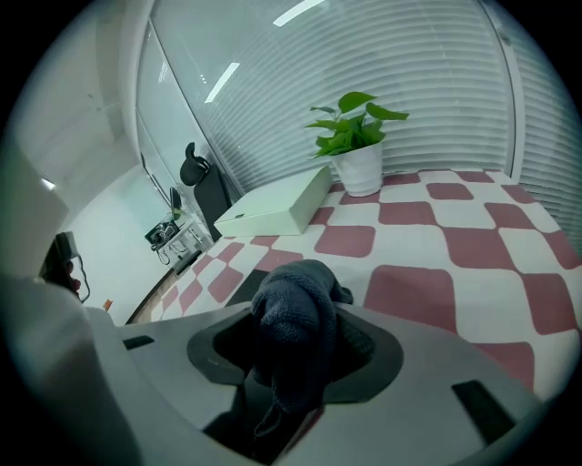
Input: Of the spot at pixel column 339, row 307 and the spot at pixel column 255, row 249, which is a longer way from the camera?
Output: The spot at pixel column 255, row 249
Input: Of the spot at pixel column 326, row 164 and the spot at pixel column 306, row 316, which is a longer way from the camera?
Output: The spot at pixel column 326, row 164
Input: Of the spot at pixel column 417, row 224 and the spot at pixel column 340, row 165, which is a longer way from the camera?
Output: The spot at pixel column 340, row 165
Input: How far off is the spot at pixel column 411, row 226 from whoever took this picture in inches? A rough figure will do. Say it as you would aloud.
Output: Six inches
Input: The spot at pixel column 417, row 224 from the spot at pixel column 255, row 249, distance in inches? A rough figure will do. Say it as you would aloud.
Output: Eleven inches
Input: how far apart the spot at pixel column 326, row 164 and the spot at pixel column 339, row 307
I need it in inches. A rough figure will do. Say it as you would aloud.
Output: Seventeen inches
